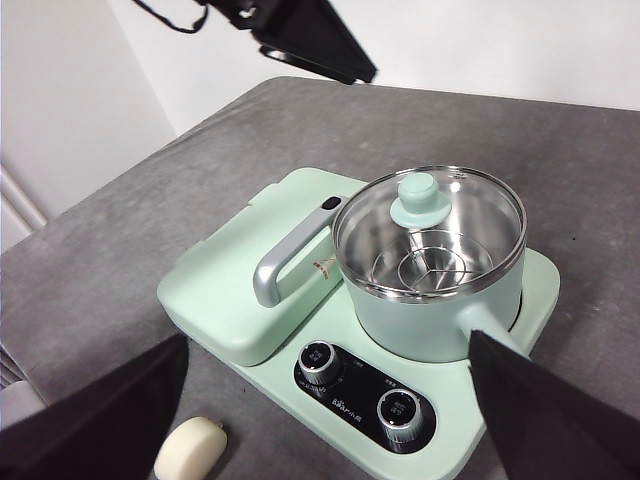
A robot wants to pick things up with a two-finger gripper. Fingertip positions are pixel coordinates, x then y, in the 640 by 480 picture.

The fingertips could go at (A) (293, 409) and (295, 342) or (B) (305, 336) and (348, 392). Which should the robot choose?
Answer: B

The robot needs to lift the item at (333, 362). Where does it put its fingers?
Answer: [[300, 339], [339, 398]]

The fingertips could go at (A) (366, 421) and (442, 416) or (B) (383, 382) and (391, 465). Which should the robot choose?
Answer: A

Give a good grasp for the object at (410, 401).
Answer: [[354, 410], [454, 426]]

